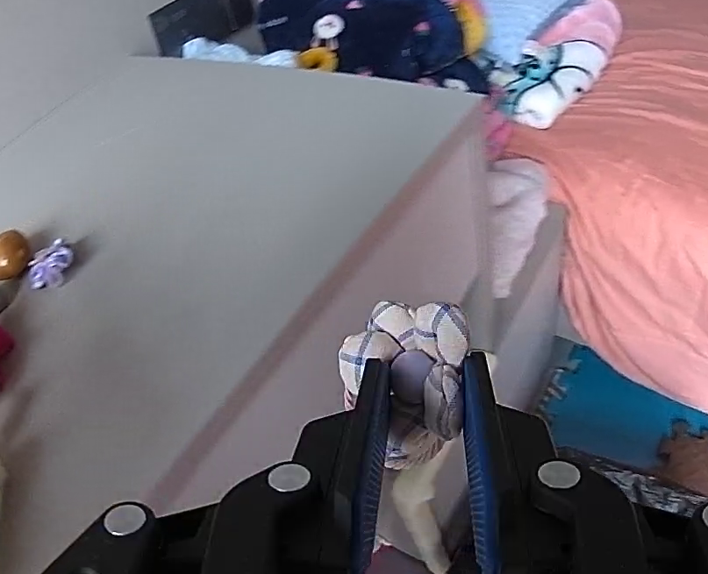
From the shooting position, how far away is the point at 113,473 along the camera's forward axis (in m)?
0.23

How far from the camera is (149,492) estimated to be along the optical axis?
21.8 cm

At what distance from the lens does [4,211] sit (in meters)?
0.42

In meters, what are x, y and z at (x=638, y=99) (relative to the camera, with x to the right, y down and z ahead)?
(0.488, -0.322, 0.798)

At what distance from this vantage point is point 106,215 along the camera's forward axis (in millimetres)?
368

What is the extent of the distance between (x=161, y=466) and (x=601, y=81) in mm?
936

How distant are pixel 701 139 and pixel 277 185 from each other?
713mm

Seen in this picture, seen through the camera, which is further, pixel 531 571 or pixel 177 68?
pixel 177 68

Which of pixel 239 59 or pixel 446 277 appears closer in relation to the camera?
pixel 446 277

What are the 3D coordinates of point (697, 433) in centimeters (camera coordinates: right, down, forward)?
(63.5, 29.5, 84.4)

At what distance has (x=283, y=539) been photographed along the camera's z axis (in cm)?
7.0

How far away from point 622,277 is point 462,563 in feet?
1.55

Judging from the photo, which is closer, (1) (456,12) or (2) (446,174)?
(2) (446,174)

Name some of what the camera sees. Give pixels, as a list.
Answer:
- checked hair tie (413, 350)

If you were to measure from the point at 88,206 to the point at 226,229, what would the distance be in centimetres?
14.5

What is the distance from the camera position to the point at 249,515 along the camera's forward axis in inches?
2.81

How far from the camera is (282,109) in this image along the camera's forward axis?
0.42 meters

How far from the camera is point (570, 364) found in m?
1.03
